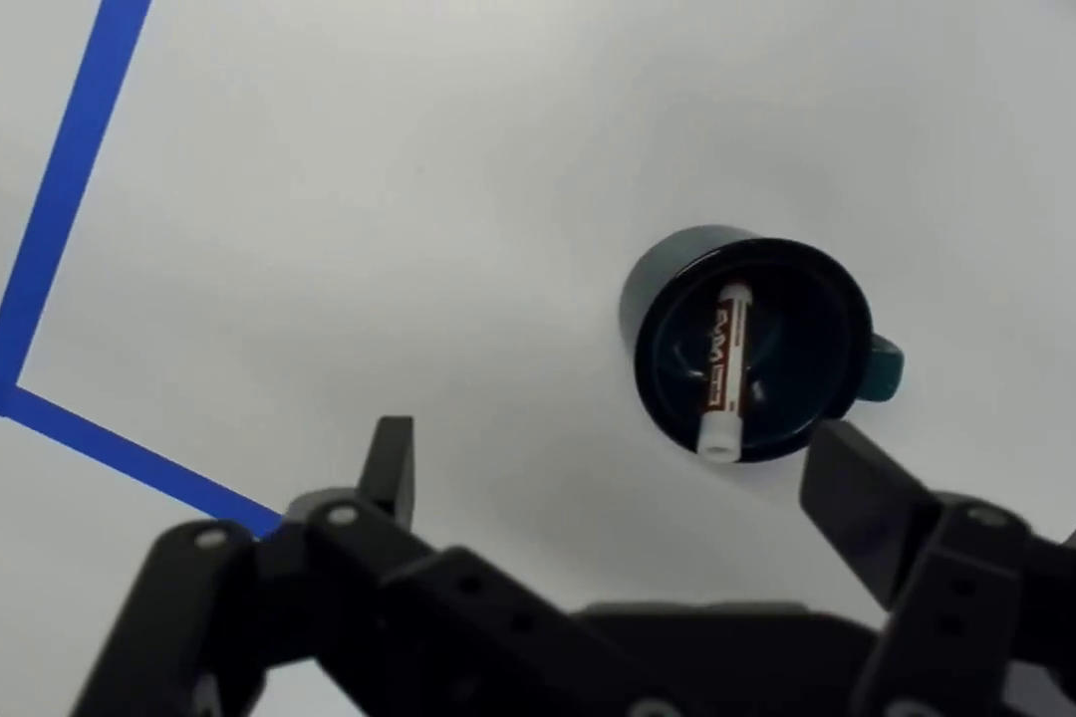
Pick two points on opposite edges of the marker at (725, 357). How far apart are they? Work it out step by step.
Real size: about 9.6 cm
Endpoints: (718, 462), (731, 282)
Size in the image = sqrt((731 - 718)^2 + (462 - 282)^2) = 180 px
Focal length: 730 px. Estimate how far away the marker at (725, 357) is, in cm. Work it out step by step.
Distance from the camera = focal length * real size / size in the image = 730 * 9.6 / 180 = 38.9 cm
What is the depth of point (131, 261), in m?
0.423
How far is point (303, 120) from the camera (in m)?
0.392
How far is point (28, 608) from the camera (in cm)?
50.5
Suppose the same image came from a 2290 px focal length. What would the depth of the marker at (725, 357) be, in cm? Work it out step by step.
Distance from the camera = focal length * real size / size in the image = 2290 * 9.6 / 180 = 122.1 cm
